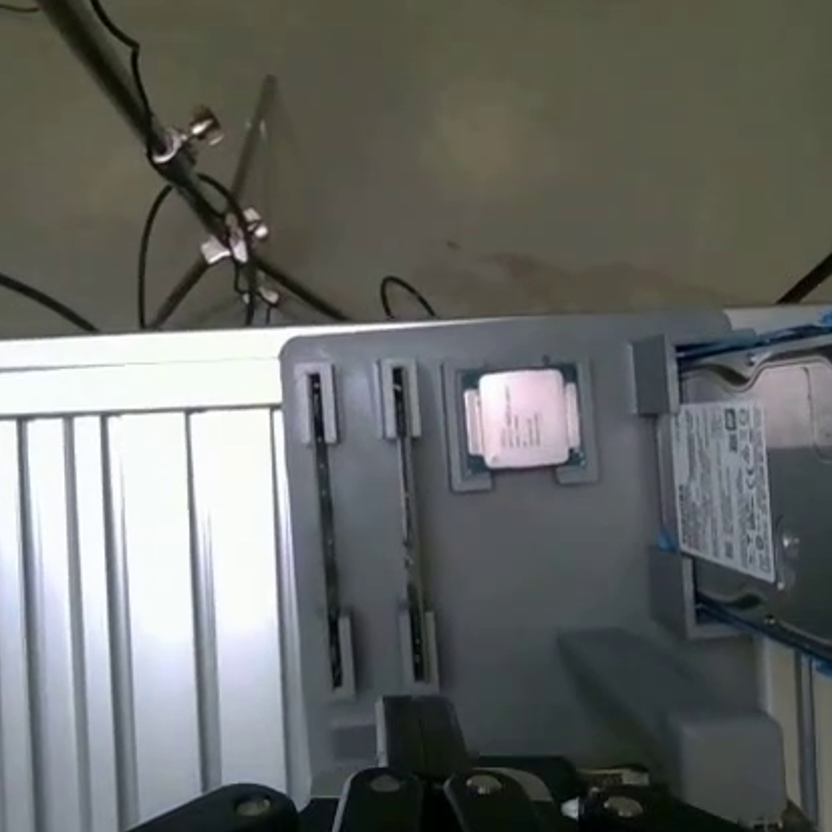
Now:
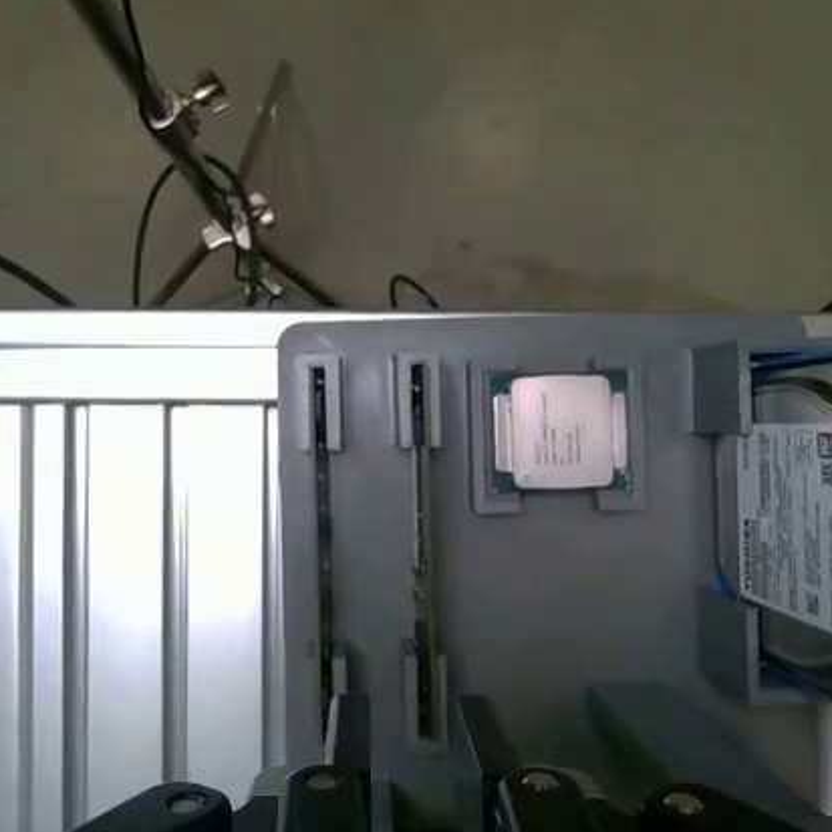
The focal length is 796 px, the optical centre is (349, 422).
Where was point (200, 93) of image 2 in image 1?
[197, 128]
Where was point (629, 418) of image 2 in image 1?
[580, 404]
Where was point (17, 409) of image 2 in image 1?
[59, 422]
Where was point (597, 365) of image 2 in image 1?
[551, 360]
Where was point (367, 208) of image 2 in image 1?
[356, 214]
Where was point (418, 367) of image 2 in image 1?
[398, 370]
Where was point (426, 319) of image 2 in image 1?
[404, 328]
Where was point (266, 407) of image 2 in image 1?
[272, 410]
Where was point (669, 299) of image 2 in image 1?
[650, 286]
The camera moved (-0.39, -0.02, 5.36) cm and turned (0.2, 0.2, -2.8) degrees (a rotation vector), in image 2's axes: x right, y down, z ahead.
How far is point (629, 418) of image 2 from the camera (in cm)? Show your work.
Same point in image 1: (580, 404)
Lens distortion: small
Corrected for the turn = (580, 404) rotated by (-0.2, -0.2, 2.8) degrees = (578, 418)
Parallax in x = 578 - 629 = -51 px
Pixels from centre = 578 - 349 = 229 px
Depth = (focal length * move right - pixels from centre * move ahead) / parallax = (796 * (-0.39) - 229 * 5.36) / (-51) = (-310.44 - 1227.44) / (-51) = -1537.88 / (-51) = 30.2 cm
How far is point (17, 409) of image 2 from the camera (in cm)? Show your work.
Same point in image 1: (59, 422)
Lens distortion: small
Corrected for the turn = (59, 422) rotated by (-0.2, -0.2, 2.8) degrees = (56, 411)
Parallax in x = 56 - 17 = 39 px
Pixels from centre = 56 - 349 = -293 px
Depth = (focal length * move right - pixels from centre * move ahead) / parallax = (796 * (-0.39) - (-293) * 5.36) / 39 = (-310.44 - (-1570.48)) / 39 = 1260.04 / 39 = 32.3 cm
